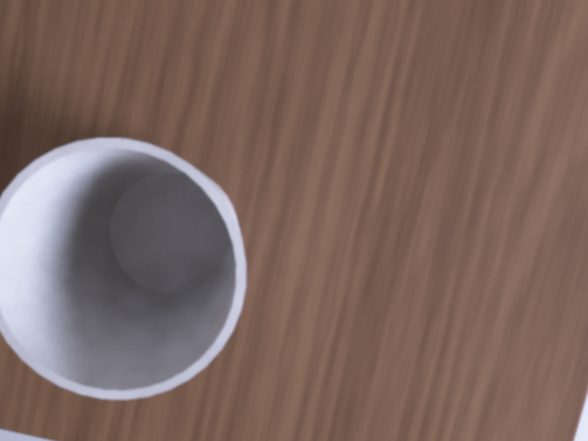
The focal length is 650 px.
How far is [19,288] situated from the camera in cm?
21.6

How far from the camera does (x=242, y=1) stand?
10.58 inches

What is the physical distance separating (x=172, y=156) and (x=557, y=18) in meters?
0.172

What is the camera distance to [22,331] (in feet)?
0.691

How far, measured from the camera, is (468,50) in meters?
0.268

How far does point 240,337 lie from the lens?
288mm

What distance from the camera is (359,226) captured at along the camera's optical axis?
279 mm

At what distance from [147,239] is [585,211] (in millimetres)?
186

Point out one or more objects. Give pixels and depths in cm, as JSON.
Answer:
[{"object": "cup", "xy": [113, 268], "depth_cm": 27.6}]

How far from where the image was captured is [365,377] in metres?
0.288

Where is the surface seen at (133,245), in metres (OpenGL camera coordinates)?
(-0.068, -0.010, -0.280)

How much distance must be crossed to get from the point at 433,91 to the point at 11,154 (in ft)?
0.595

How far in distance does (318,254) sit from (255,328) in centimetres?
4.3

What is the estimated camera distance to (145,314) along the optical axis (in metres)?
0.260

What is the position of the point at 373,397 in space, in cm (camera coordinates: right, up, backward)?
(3.5, -7.8, -28.9)
